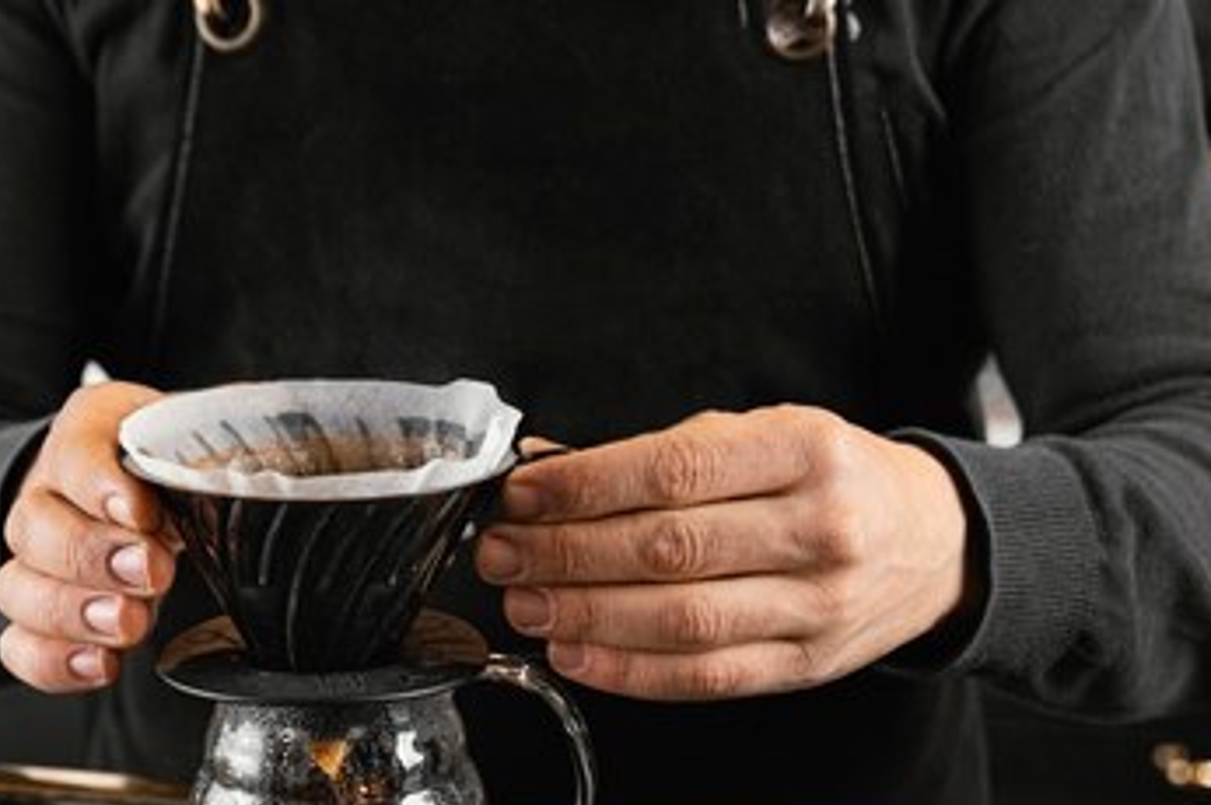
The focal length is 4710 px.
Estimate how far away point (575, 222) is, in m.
1.84
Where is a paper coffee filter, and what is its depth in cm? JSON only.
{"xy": [323, 439], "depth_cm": 145.4}
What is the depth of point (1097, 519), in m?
1.65
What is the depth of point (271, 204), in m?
1.85
